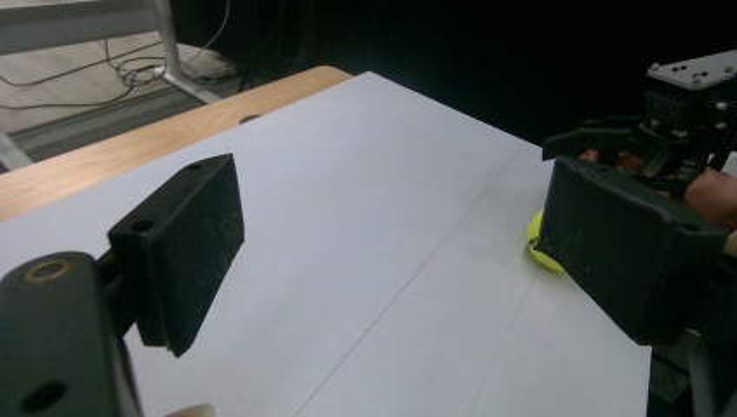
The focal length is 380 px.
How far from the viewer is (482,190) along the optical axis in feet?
1.53

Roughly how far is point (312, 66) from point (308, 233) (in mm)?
1408

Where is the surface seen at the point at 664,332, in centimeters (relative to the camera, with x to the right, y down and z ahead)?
(5.8, 2.4, 7.3)

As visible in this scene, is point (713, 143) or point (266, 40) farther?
point (266, 40)

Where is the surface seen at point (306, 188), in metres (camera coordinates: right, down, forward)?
(-0.065, -0.021, 0.412)

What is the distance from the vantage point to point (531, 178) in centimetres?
50.2

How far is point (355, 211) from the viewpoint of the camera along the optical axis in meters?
0.40

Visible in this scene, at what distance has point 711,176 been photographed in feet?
1.10

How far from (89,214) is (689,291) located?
40.0 centimetres

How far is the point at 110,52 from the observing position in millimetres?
2050

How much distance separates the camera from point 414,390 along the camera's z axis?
0.26m

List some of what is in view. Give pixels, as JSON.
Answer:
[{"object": "ball", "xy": [548, 263]}]

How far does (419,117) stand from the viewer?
58.5 cm

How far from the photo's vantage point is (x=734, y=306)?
0.06m

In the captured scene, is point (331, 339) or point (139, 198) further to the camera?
point (139, 198)

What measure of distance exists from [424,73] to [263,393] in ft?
4.15

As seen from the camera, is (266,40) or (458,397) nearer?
(458,397)

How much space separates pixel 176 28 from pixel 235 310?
2.06 m
